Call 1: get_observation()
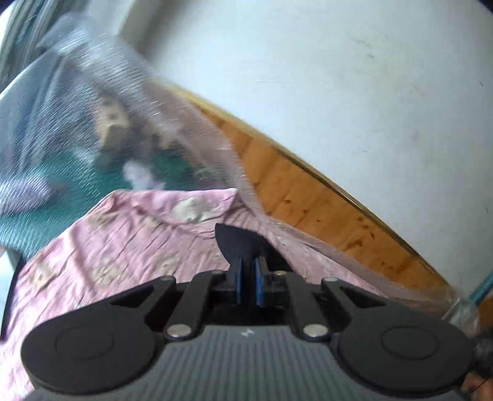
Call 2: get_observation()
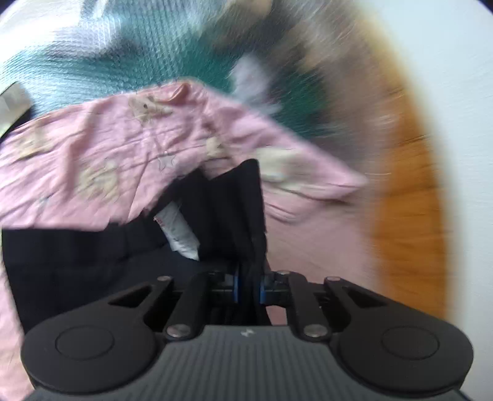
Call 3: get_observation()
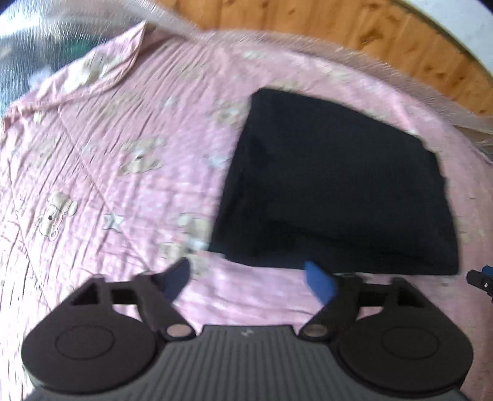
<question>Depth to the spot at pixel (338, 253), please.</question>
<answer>around 0.234 m</answer>
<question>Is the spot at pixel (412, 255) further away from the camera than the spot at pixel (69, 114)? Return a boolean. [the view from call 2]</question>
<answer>true</answer>
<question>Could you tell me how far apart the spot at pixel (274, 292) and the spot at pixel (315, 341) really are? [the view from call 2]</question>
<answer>around 0.044 m</answer>
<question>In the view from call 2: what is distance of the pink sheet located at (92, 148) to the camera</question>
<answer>around 0.237 m</answer>
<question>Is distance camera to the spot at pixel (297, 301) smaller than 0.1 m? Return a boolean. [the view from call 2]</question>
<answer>true</answer>
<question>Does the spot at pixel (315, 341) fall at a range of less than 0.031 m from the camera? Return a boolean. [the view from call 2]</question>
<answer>false</answer>
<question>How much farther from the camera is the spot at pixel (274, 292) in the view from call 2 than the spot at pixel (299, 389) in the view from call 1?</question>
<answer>0.061 m</answer>
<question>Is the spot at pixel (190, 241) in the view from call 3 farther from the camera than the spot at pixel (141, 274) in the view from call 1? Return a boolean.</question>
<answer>false</answer>
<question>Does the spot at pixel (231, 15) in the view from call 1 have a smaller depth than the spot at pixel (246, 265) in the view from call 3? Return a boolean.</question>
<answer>false</answer>
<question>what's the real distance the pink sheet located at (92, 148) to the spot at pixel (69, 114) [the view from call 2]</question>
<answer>around 0.068 m</answer>
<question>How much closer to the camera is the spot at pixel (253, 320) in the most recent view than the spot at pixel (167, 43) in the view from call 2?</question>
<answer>0.089 m</answer>
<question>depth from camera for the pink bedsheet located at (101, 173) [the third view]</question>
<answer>around 0.240 m</answer>
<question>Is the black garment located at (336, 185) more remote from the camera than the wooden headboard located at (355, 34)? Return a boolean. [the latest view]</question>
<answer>false</answer>
